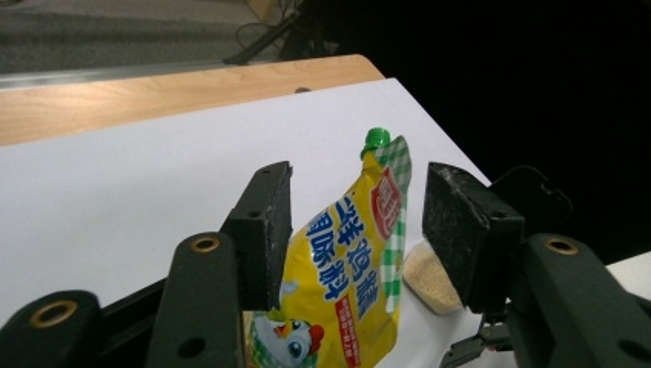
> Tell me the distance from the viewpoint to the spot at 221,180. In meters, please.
0.347 meters.
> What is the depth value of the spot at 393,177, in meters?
0.183 meters.
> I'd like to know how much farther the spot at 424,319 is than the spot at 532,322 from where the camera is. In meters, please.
0.302 meters.
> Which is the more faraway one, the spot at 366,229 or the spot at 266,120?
The spot at 266,120.
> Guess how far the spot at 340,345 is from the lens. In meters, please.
0.179 meters.
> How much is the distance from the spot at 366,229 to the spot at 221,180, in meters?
0.203 meters.
